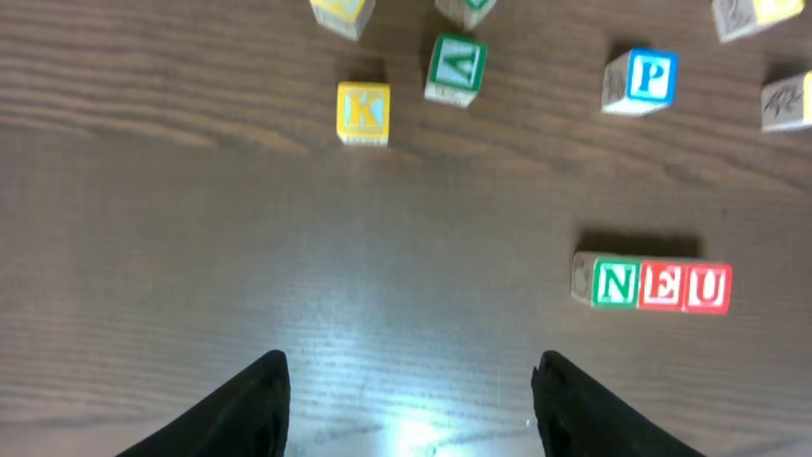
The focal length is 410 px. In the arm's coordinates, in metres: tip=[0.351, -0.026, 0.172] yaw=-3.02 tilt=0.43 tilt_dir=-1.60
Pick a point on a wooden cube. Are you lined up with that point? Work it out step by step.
Wooden cube: pixel (641, 75)
Where the gripper would land: (387, 270)
Gap right in the image: about 0.150 m
Gap up in the image: about 0.123 m
Image right, in the arm's axes = (cos(yaw), sin(yaw)) = (cos(-3.02), sin(-3.02)) = (-0.993, -0.121)
Image up, in the arm's axes = (-sin(yaw), cos(yaw)) = (0.121, -0.993)
Move = gap right * image right + gap up * image up = 0.150 * (-0.993, -0.121) + 0.123 * (0.121, -0.993) = (-0.134, -0.140) m
Goal = tip + move = (0.351, -0.026) + (-0.134, -0.140) = (0.217, -0.166) m
Distance to move = sqrt((-0.134)^2 + (-0.140)^2) = 0.194 m
Lined up (within 0.02 m)? 0.194 >= 0.02, so no
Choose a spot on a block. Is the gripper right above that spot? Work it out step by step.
Block: pixel (461, 52)
Where the gripper would land: (387, 270)
Gap right in the image: about 0.040 m
Gap up in the image: about 0.132 m
Image right, in the arm's axes = (cos(yaw), sin(yaw)) = (cos(-3.02), sin(-3.02)) = (-0.993, -0.121)
Image up, in the arm's axes = (-sin(yaw), cos(yaw)) = (0.121, -0.993)
Move = gap right * image right + gap up * image up = 0.040 * (-0.993, -0.121) + 0.132 * (0.121, -0.993) = (-0.024, -0.136) m
Goal = tip + move = (0.351, -0.026) + (-0.024, -0.136) = (0.327, -0.162) m
Distance to move = sqrt((-0.024)^2 + (-0.136)^2) = 0.138 m
Lined up (within 0.02 m)? 0.138 >= 0.02, so no
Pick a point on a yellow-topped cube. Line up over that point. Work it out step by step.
Yellow-topped cube: pixel (336, 20)
Where the gripper would land: (387, 270)
Gap right in the image: about -0.033 m
Gap up in the image: about 0.152 m
Image right, in the arm's axes = (cos(yaw), sin(yaw)) = (cos(-3.02), sin(-3.02)) = (-0.993, -0.121)
Image up, in the arm's axes = (-sin(yaw), cos(yaw)) = (0.121, -0.993)
Move = gap right * image right + gap up * image up = -0.033 * (-0.993, -0.121) + 0.152 * (0.121, -0.993) = (0.051, -0.147) m
Goal = tip + move = (0.351, -0.026) + (0.051, -0.147) = (0.402, -0.173) m
Distance to move = sqrt(0.051^2 + (-0.147)^2) = 0.156 m
Lined up already (within 0.02 m)? 0.156 >= 0.02, so no
